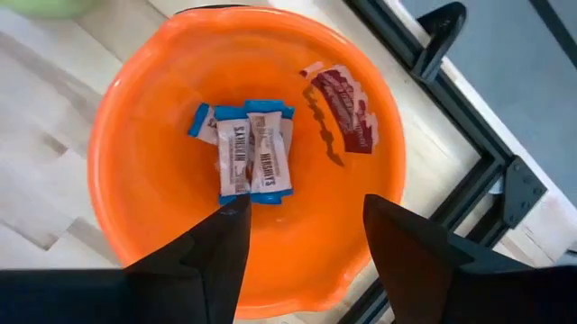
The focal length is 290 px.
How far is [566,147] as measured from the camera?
1.383 metres

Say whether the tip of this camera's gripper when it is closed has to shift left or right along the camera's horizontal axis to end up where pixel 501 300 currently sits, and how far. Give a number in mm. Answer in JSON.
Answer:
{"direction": "right", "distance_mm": 27}

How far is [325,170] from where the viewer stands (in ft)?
0.812

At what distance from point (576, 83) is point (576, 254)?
4.785ft

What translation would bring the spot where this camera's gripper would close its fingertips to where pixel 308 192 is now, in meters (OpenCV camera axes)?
(0.009, 0.009, 0.149)

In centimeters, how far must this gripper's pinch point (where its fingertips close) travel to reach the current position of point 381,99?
8.8

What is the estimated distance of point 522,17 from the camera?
1.250 meters

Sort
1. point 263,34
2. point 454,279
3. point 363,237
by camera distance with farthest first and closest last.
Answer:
point 363,237 > point 263,34 > point 454,279

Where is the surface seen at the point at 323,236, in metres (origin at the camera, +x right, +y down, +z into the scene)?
(0.026, 0.053, 0.208)

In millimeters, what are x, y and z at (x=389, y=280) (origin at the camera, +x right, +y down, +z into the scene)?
(31, 36, 88)

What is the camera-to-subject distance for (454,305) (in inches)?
2.42

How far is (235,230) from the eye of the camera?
79mm

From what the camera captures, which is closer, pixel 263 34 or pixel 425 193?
pixel 263 34

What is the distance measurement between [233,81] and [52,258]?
23.4 centimetres

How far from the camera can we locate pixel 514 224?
1.079ft

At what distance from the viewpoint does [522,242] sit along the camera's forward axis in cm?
35.4

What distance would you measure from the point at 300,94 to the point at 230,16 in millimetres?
100

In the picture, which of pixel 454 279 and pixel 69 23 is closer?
pixel 454 279

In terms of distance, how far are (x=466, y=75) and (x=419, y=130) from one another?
3.779 ft

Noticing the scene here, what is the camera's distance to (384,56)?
29.7 cm

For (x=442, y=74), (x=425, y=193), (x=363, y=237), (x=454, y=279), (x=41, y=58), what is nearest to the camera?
(x=454, y=279)

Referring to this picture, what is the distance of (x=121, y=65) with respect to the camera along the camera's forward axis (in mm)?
257

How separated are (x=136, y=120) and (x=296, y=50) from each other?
98mm

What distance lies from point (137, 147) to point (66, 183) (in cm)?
14.8

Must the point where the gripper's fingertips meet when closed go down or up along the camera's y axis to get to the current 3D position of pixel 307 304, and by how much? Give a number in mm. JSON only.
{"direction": "down", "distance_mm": 65}

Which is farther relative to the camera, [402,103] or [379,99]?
[402,103]

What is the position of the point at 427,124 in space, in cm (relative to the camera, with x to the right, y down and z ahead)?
(15.3, -4.0, 31.7)
